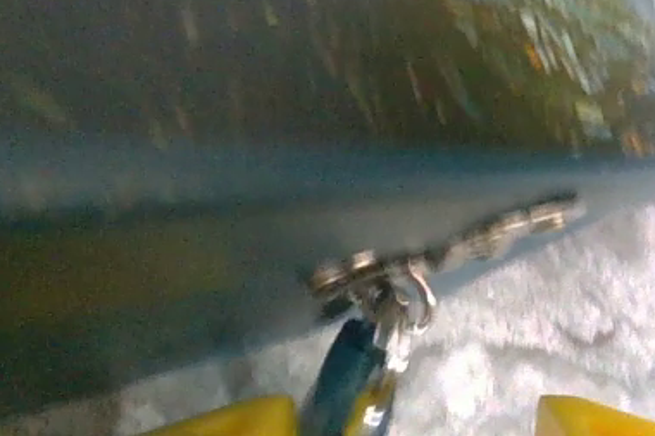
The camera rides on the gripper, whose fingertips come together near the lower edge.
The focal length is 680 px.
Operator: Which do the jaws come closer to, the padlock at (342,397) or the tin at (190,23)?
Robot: padlock
